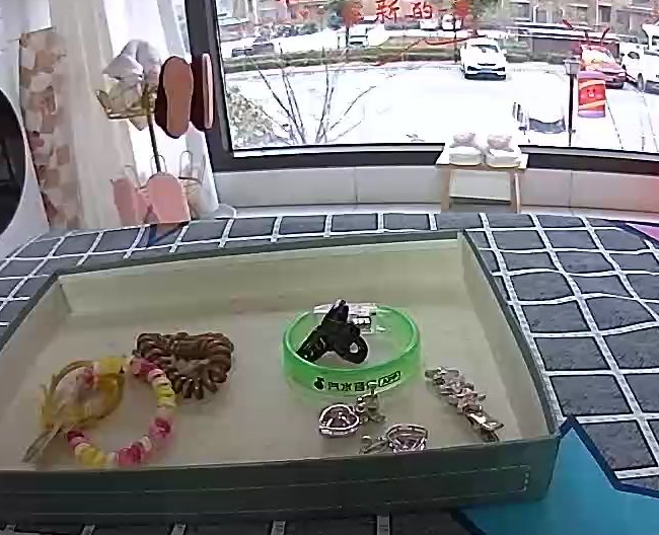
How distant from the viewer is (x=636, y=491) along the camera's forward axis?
233 mm

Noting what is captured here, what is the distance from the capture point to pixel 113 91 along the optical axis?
72.42 inches

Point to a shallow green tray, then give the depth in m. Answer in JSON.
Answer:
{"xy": [235, 480], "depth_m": 0.228}

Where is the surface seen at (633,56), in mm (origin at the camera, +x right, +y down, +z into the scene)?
(999, -751, 1848)

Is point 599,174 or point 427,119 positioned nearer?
point 599,174

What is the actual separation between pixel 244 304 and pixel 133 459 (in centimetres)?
15.3

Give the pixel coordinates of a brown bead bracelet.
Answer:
[190,361]

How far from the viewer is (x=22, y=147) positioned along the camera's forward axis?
1767 millimetres

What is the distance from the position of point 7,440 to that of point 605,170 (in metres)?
2.027

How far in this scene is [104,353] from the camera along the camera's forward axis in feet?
1.216

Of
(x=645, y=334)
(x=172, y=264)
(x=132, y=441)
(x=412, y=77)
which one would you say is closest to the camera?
(x=132, y=441)

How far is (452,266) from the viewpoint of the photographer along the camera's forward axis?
408mm

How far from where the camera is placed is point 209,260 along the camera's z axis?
416mm

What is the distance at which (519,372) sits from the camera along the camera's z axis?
28.6 cm

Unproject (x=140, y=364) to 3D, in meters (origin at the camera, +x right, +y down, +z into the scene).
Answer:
(-0.100, 0.049, 0.315)

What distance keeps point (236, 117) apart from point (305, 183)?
1.182 ft

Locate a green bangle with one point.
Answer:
[355,357]

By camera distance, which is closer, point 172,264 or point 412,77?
point 172,264

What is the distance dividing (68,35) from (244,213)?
0.897 m

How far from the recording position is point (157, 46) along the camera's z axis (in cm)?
194.1
